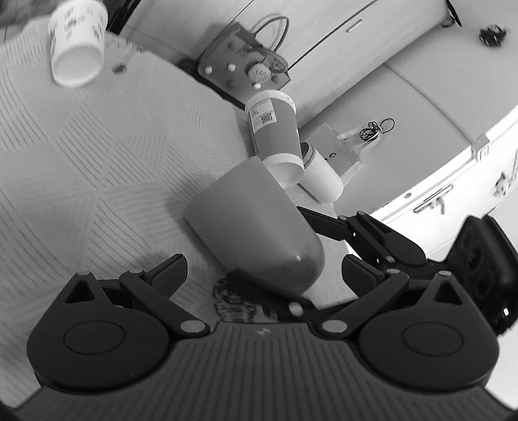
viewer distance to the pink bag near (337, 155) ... 101.4 cm
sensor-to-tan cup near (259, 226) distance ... 15.2 cm
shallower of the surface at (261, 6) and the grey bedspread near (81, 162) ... the grey bedspread near (81, 162)
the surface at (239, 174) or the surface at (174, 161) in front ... the surface at (239, 174)
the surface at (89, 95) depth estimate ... 16.9 cm
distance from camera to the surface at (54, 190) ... 11.4 cm
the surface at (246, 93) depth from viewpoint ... 82.5 cm
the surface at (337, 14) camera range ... 76.0 cm
